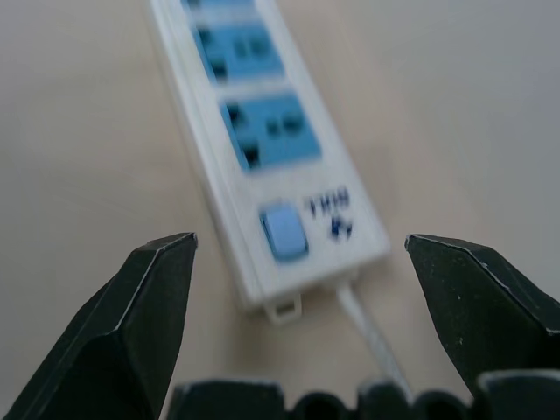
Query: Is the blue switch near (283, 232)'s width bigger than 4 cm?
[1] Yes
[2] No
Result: 2
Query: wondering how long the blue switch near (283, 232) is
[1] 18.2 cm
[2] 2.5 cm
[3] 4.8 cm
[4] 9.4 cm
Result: 2
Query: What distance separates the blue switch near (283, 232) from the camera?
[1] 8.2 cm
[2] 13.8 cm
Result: 2
